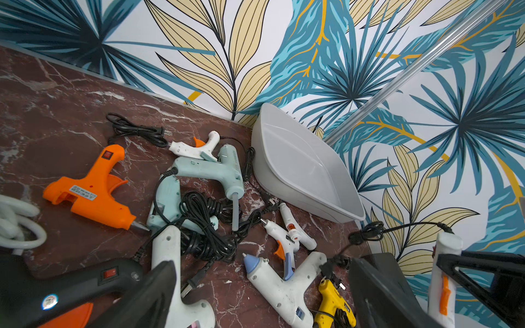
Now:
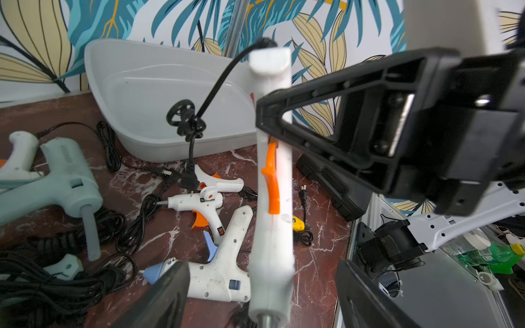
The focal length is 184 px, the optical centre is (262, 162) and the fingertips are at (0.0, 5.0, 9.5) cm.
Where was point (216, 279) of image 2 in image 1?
[290, 298]
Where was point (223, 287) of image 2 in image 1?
[292, 309]
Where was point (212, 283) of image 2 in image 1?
[286, 299]
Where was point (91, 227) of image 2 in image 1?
[236, 209]
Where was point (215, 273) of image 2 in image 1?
[290, 292]
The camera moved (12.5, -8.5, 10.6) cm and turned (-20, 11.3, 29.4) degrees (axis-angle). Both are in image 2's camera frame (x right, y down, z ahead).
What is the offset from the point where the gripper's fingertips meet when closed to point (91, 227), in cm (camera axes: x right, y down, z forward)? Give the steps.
Same point in image 1: (236, 209)
Lens distortion: small
Without the rotation = (236, 209) rotated by (20, -11.3, -29.4) degrees = (211, 163)
Disparity in x = 211 − 91 = 120 px
Pixels from centre = 211 − 262 = -51 px
Depth = (focal length × move right − pixels from centre × move ahead) / disparity = (184 × 12.5 − (-51) × 10.6) / 120 = (2300 − (-540.6)) / 120 = 2840.6 / 120 = 23.7 cm
Right of the camera ≈ -22.1 cm
Down from the camera ≈ 7.8 cm
From the fingertips = (right, down, depth) − fingertips = (-22.1, 7.8, 23.7) − (0.0, 5.0, 9.5) = (-22.1, 2.8, 14.2) cm
Between the fingers? no
